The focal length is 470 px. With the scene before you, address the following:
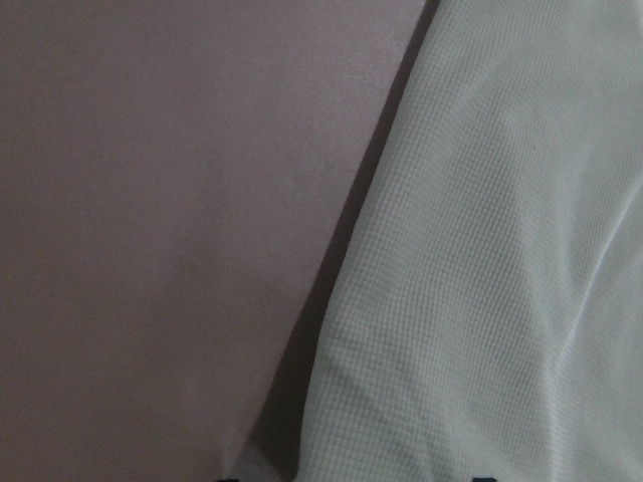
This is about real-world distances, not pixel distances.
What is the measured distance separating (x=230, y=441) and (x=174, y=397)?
0.02 m

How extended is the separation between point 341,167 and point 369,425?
90mm

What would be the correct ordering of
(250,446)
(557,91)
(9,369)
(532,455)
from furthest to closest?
(557,91), (532,455), (250,446), (9,369)

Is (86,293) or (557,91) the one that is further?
(557,91)

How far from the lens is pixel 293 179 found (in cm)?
15.9

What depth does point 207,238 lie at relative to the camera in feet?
0.48

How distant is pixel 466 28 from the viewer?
192 mm

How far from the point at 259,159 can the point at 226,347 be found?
0.203ft

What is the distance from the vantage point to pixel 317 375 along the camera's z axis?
0.16 metres

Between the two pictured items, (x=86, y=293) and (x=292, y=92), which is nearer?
(x=86, y=293)

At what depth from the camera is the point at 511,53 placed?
0.666 feet

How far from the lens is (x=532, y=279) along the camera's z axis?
199 millimetres

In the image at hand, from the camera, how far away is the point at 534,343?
0.639 ft

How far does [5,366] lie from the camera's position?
0.394 ft

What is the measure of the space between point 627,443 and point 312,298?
19.9 centimetres

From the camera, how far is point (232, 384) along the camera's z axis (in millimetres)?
148

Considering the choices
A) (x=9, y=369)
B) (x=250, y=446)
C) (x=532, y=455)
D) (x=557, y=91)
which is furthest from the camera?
(x=557, y=91)

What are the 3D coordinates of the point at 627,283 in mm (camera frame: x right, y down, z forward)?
(161, 21, 246)

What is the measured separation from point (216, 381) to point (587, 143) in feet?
0.67

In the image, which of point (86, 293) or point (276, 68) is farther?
point (276, 68)

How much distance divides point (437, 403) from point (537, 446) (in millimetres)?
60

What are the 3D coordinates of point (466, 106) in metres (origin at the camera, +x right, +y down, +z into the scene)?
(0.059, -0.056, 0.190)

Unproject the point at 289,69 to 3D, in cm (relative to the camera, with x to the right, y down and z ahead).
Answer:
(-1.1, -5.9, 16.0)
